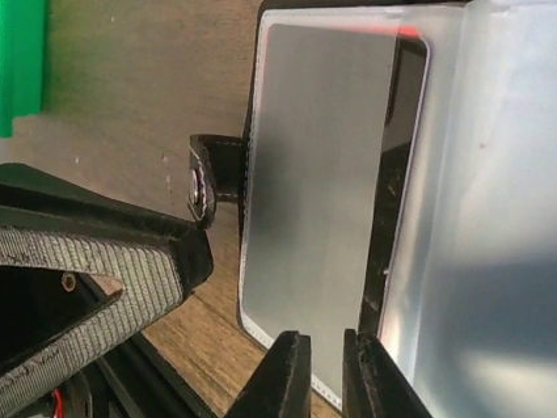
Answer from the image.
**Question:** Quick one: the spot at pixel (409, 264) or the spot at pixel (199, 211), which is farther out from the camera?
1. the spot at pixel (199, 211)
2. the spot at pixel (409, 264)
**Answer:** 1.

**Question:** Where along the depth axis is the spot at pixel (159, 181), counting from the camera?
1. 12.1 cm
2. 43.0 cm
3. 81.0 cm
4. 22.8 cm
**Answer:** 4.

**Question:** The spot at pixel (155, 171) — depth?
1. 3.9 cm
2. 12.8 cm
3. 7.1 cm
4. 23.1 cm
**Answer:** 4.

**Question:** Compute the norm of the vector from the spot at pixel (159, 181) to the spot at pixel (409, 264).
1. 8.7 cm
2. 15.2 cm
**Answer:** 2.

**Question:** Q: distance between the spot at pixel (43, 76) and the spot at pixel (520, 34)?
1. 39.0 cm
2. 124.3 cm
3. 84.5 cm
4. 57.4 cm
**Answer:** 1.

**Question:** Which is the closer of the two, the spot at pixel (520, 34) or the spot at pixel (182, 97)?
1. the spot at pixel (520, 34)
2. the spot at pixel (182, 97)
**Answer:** 1.

